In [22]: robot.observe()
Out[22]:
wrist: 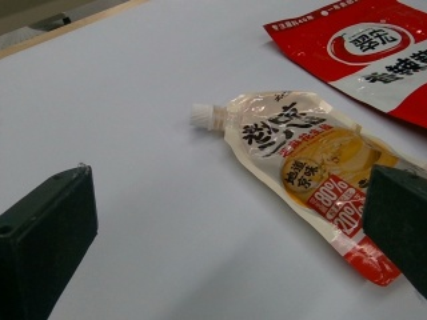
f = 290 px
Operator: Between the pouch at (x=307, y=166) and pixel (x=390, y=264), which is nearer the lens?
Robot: pixel (x=390, y=264)
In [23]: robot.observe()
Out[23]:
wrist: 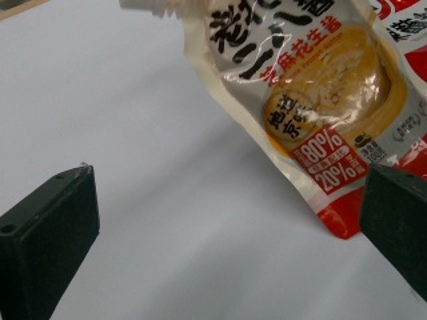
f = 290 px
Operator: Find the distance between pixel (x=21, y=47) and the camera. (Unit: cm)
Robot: 28.9
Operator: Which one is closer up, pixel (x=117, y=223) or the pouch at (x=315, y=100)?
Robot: pouch at (x=315, y=100)
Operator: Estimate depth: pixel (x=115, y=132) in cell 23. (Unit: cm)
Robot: 20.5
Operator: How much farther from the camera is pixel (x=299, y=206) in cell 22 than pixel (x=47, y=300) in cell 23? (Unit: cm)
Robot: 10.6
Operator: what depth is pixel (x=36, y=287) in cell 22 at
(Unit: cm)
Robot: 6.1
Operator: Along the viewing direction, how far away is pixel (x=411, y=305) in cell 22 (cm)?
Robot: 14.0
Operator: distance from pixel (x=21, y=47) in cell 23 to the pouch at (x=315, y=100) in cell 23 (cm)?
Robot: 30.5
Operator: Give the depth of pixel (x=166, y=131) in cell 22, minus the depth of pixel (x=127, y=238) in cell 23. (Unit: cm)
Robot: 7.9
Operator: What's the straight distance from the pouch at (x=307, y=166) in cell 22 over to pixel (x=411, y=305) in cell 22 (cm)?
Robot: 8.3
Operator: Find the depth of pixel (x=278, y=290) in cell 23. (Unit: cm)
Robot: 13.5
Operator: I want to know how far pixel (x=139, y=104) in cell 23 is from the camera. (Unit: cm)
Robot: 22.1
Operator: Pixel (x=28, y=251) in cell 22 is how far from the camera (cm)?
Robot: 5.9
